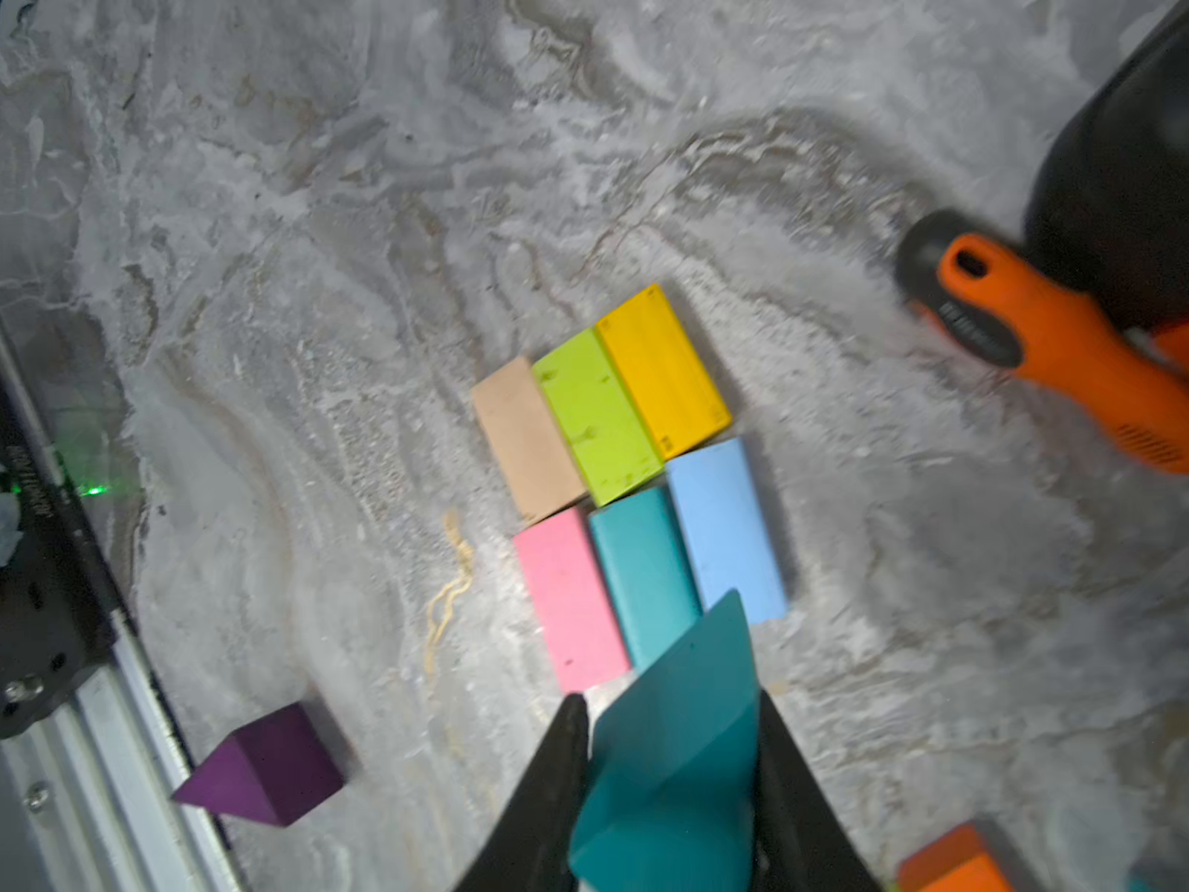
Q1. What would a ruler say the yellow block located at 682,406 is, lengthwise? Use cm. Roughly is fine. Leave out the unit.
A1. 6

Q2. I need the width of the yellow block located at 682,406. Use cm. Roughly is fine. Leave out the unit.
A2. 3

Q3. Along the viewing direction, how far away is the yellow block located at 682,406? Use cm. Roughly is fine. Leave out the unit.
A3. 19

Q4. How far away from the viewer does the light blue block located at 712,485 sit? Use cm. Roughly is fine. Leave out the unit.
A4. 18

